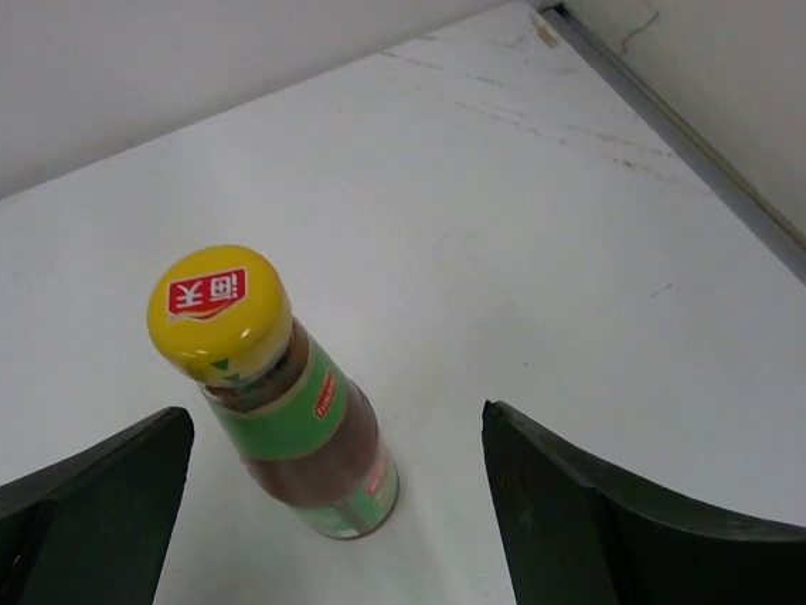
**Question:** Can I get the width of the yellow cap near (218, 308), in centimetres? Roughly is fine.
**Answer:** It measures about 3 centimetres.

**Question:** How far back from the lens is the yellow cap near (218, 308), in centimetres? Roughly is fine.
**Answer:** Looks like 12 centimetres.

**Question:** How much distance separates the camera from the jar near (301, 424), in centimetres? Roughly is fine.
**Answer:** The camera is 16 centimetres from the jar near (301, 424).

